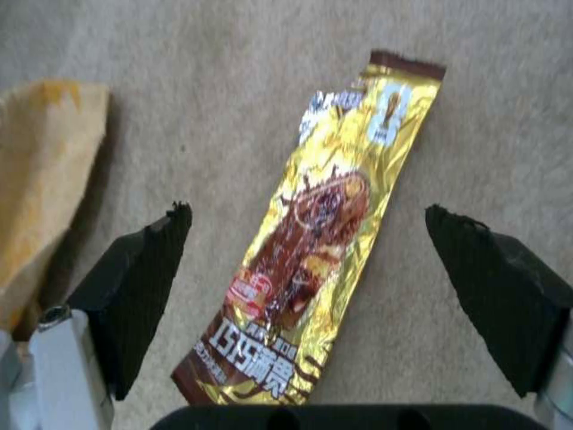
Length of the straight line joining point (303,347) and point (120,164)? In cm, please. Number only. 20.4
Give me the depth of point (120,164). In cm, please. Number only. 26.3
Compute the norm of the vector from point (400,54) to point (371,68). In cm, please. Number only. 3.0
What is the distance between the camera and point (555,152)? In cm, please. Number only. 18.7
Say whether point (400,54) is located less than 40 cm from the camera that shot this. Yes.
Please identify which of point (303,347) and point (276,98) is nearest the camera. point (303,347)
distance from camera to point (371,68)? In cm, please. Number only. 21.3
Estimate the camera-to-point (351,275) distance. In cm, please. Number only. 18.8
